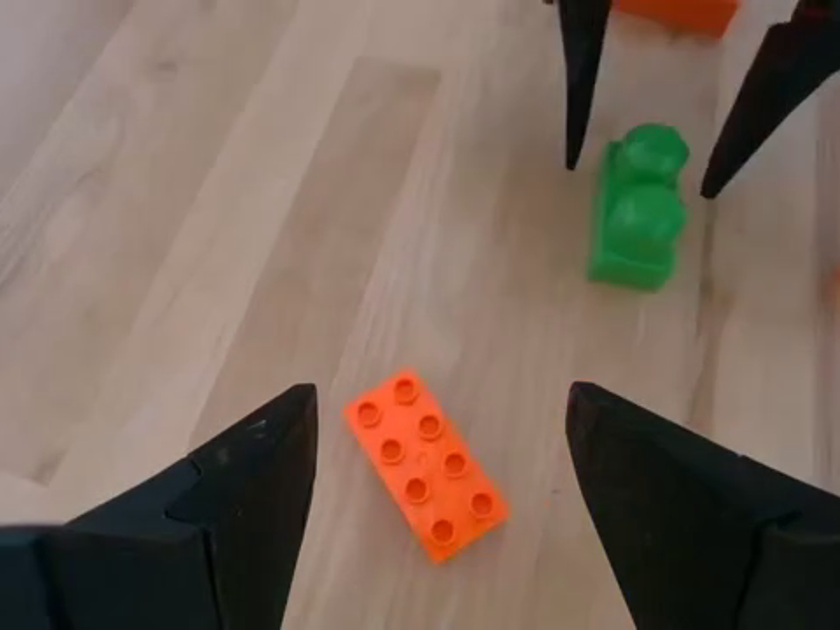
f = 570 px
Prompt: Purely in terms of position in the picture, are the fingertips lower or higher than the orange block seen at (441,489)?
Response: The fingertips are higher in the picture.

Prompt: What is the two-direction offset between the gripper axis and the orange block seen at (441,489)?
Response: Go 0.007 meters right and 0.064 meters down.

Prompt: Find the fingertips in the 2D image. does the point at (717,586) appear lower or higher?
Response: The point at (717,586) is lower in the 2D image.

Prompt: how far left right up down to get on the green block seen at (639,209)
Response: 0.085 meters right and 0.022 meters up, roughly.

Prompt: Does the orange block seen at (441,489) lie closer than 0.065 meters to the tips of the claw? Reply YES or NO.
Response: NO.

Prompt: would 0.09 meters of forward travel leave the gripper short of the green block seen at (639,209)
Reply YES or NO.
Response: YES.

